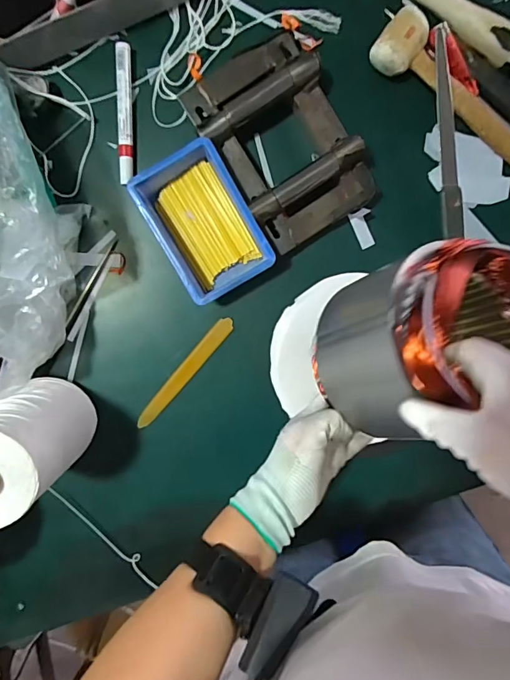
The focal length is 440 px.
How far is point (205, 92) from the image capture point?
0.463m

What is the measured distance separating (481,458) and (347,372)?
15.0 centimetres

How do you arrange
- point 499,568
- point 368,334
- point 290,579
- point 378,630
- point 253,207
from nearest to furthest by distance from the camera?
point 378,630 < point 290,579 < point 368,334 < point 253,207 < point 499,568

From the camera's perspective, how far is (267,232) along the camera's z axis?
477 mm

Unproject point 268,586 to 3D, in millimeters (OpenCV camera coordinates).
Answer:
(10, 189, 336)

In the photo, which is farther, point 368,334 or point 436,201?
point 436,201

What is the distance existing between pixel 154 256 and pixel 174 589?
34.5 cm

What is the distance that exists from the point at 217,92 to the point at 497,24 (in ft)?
1.004

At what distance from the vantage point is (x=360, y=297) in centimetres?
41.8

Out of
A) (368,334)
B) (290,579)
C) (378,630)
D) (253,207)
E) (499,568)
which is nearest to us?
(378,630)

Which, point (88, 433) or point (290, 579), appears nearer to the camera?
point (290, 579)

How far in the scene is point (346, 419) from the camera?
1.316ft

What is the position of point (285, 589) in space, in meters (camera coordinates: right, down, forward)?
(0.023, 0.190, 0.333)

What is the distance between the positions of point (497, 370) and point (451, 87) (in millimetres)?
361

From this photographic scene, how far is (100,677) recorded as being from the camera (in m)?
0.287

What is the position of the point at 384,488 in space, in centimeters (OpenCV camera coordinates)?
(16.8, 19.2, 56.5)

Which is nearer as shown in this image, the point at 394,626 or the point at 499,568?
the point at 394,626

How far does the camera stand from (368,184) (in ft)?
1.556

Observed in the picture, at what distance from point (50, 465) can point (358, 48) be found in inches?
21.33

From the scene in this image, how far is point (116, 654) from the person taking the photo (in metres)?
0.297

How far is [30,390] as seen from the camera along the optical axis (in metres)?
0.466

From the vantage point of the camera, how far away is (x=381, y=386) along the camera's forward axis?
395mm

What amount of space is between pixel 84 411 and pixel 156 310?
0.469ft
